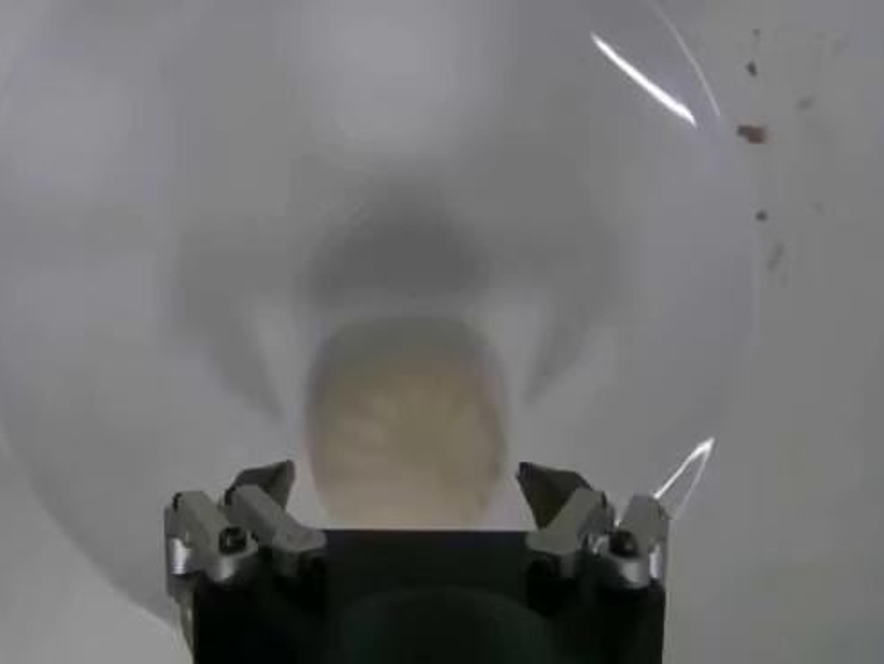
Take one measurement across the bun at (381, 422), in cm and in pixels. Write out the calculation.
Real span ≈ 8.5 cm
Endpoints: (307, 422), (504, 422)
Span in pixels = 504 − 307 = 197 px
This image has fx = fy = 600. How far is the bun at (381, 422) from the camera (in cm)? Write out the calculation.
Depth = focal length × real span ÷ span in pixels = 600 × 8.5 ÷ 197 = 25.9 cm
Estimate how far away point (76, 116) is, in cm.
23.2
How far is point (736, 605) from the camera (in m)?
0.29
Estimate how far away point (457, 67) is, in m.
0.26
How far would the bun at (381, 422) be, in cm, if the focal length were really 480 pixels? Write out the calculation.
Depth = focal length × real span ÷ span in pixels = 480 × 8.5 ÷ 197 = 20.7 cm
